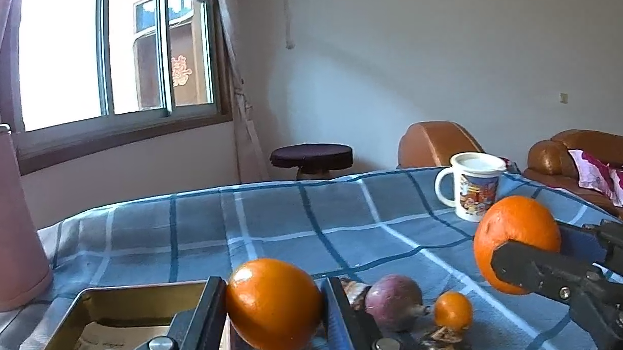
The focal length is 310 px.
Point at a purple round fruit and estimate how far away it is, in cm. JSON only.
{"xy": [395, 302], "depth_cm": 23.0}
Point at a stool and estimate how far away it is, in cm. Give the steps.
Position in the image: (311, 157)
Edges: (270, 161), (353, 161)
Size in the image = 353 - 270 = 83 px
Actual size: about 60.3 cm
Depth = focal length * actual size / size in the image = 310 * 60.3 / 83 = 225.2 cm
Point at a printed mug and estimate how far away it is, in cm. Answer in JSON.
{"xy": [474, 188], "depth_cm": 42.0}
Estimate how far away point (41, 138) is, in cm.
100.6
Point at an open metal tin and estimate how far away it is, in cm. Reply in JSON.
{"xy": [116, 302], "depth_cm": 26.6}
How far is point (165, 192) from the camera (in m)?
1.771
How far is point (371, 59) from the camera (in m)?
2.291
